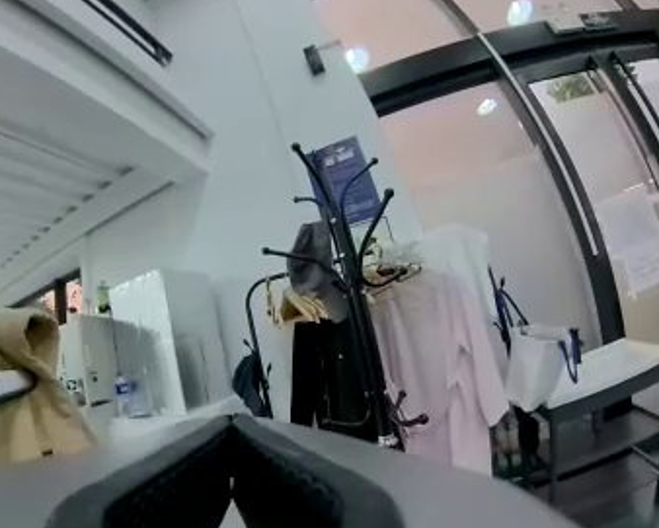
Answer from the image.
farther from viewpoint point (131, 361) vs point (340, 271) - point (131, 361)
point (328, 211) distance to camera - 76.5 centimetres
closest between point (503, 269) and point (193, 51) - point (503, 269)
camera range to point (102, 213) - 173.8 centimetres
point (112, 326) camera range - 116.2 centimetres
